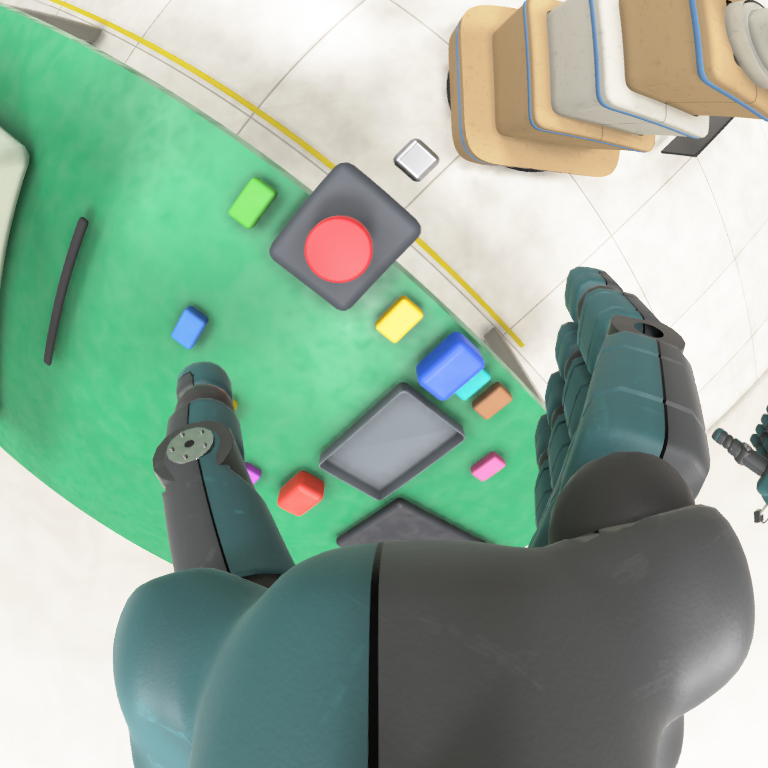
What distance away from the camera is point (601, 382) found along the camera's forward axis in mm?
66

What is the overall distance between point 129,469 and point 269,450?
38.2 centimetres

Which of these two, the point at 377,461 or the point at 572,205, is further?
the point at 572,205

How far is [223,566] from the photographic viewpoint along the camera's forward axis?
0.241 feet

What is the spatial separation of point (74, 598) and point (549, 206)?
10.533ft

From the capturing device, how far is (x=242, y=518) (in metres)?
0.089

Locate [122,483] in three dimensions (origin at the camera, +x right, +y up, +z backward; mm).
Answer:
(-638, -243, -707)

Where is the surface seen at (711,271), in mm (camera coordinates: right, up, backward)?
(1534, 527, -1158)

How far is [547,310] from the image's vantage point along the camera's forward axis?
1.293m

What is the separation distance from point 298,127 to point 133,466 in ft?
3.492

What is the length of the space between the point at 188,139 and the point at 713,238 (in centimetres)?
191.6

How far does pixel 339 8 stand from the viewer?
0.691 meters

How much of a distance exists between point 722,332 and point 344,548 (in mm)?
2241

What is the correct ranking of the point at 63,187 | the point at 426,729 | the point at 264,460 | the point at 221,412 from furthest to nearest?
the point at 264,460 > the point at 63,187 > the point at 221,412 > the point at 426,729

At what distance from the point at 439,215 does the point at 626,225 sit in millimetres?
749

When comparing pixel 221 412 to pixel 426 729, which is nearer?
pixel 426 729

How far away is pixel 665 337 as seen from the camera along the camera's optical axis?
0.081 meters

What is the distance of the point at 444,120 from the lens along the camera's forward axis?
924 mm

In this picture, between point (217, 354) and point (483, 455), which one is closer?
point (217, 354)

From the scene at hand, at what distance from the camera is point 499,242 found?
115.1 centimetres

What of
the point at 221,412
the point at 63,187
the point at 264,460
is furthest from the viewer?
the point at 264,460

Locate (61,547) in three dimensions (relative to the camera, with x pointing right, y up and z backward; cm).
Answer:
(-211.6, -107.3, -154.7)

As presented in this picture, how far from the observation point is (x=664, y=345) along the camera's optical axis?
74mm
